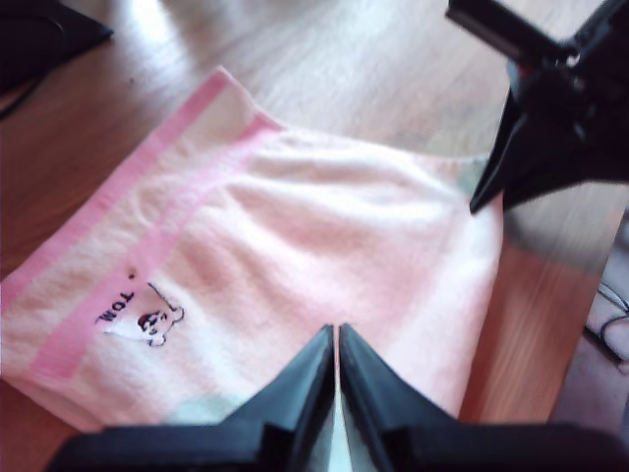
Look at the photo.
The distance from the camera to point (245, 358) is 8.4 inches.
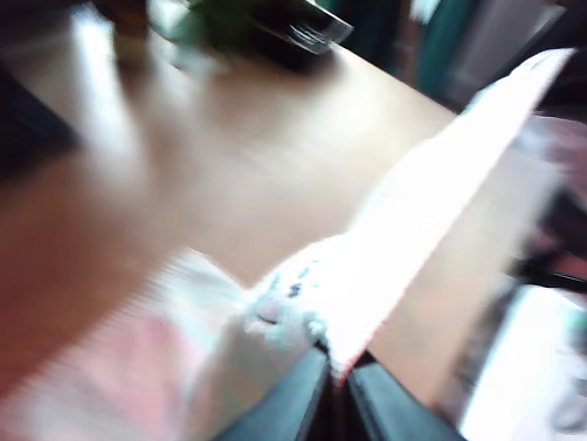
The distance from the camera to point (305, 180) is 24.4 inches.
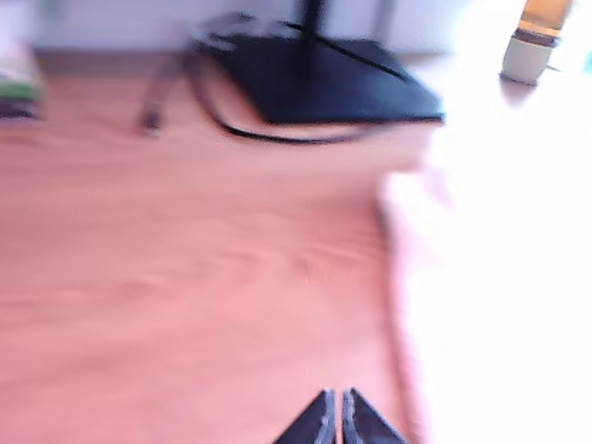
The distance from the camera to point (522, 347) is 12.8 inches.
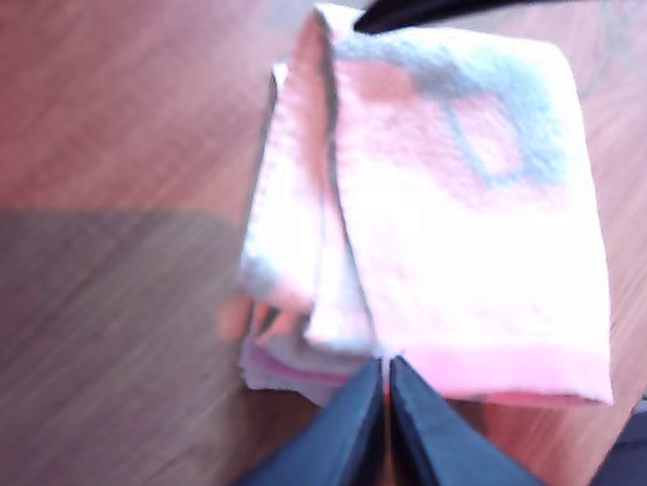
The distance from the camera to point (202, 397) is 8.0 inches.
